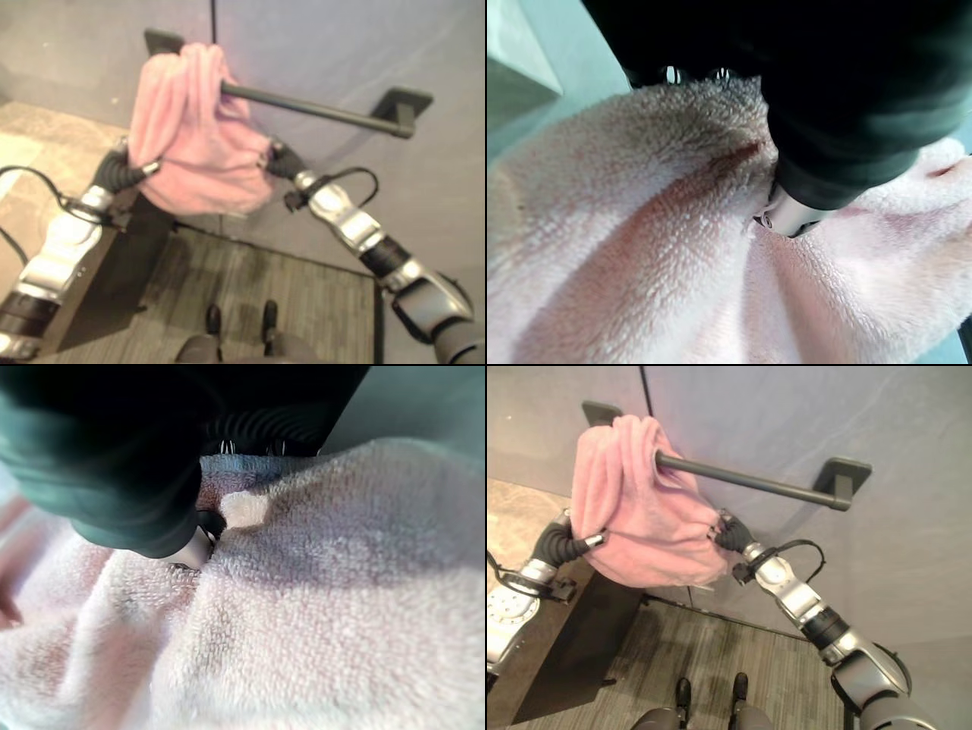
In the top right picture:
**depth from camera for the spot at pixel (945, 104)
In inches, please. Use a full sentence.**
The spot at pixel (945, 104) sits 2.0 in from the camera.

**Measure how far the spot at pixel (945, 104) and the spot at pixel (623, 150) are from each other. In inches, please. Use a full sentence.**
The distance of the spot at pixel (945, 104) from the spot at pixel (623, 150) is about 4.1 in.

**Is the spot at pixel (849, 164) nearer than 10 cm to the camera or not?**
yep

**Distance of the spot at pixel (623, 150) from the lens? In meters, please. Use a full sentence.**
The spot at pixel (623, 150) is at a depth of 0.100 m.

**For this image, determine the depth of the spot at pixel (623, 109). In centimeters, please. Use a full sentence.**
From where the picture was taken, the spot at pixel (623, 109) is about 10.0 cm away.

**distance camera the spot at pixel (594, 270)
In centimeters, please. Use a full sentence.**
In camera coordinates, the spot at pixel (594, 270) has a depth of 10.8 cm.

